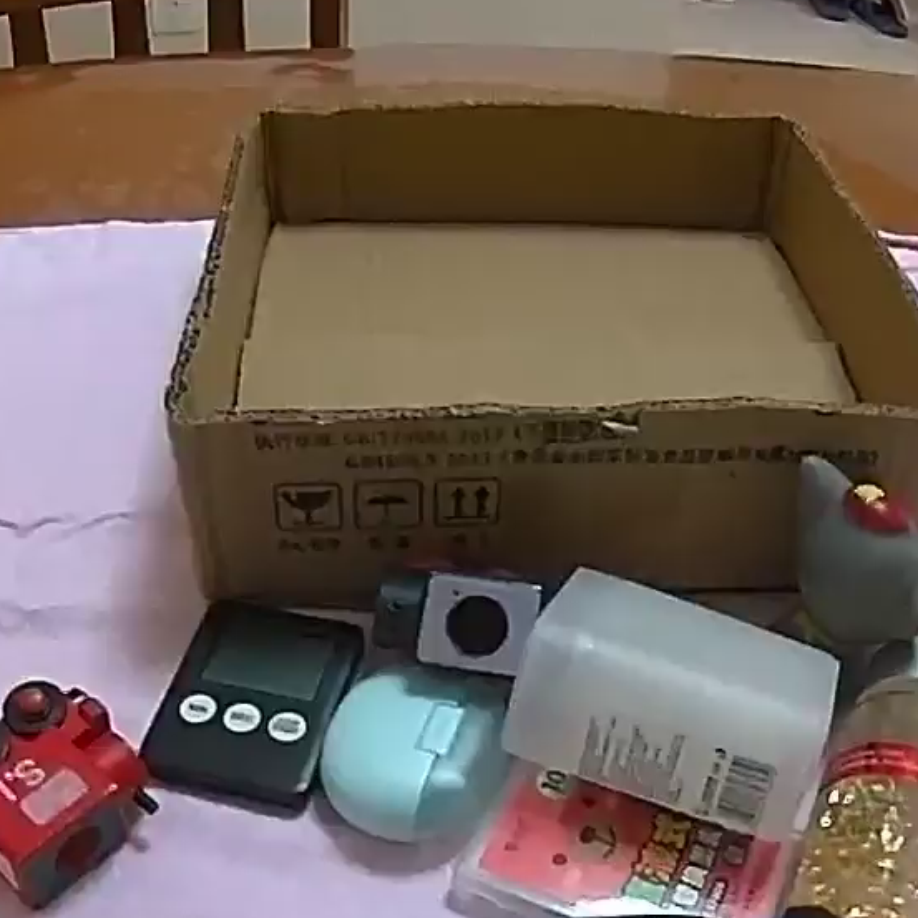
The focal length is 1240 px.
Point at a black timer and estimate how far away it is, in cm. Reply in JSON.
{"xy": [258, 699], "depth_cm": 36.8}
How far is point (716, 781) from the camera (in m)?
0.311
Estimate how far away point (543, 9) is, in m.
2.117
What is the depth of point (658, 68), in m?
0.744
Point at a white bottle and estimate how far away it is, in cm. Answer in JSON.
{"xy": [669, 708], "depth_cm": 31.3}
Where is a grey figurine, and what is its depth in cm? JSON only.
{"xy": [864, 546], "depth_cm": 33.3}
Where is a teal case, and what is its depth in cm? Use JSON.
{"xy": [415, 766], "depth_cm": 33.4}
